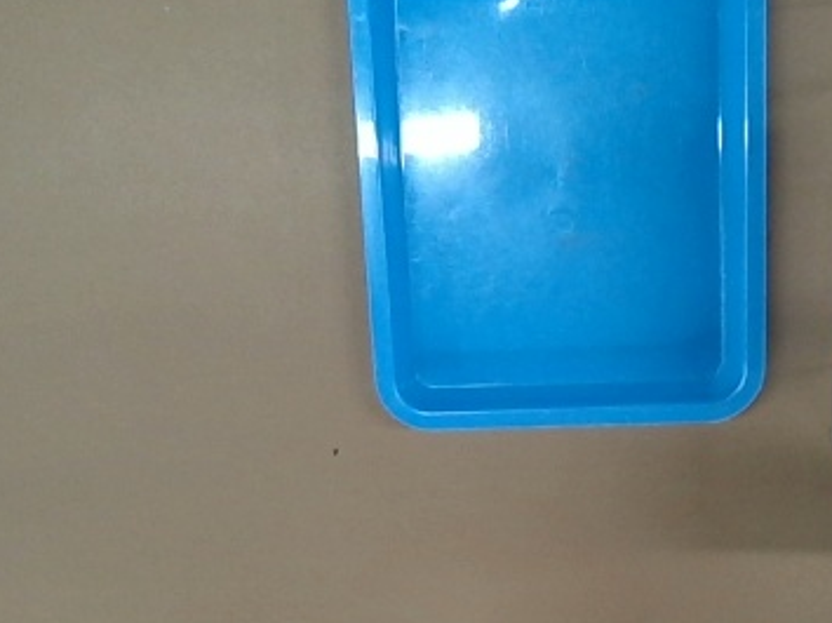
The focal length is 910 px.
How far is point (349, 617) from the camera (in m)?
0.69
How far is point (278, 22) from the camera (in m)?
0.61
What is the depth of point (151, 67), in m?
0.62
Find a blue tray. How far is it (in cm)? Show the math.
Pixel: (562, 88)
Edge pixels: (361, 170), (765, 156)
Apparent size = sqrt((765 - 361)**2 + (170 - 156)**2) = 404 px
Real size ~ 26.5 cm
Depth = focal length * real size / apparent size = 910 * 26.5 / 404 = 59.7 cm
